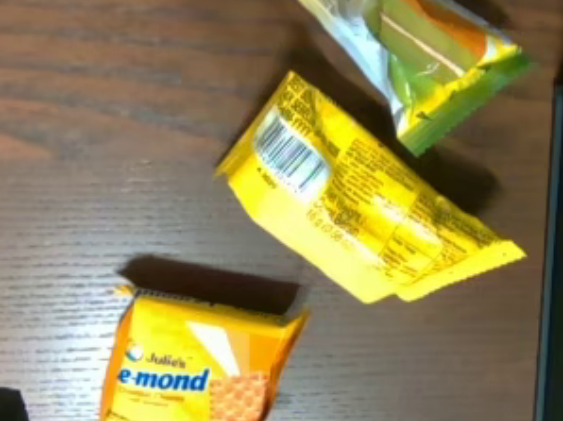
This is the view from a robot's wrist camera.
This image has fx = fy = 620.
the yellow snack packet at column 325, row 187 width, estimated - 49 mm
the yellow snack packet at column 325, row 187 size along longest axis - 94 mm
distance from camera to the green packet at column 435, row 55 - 208 mm
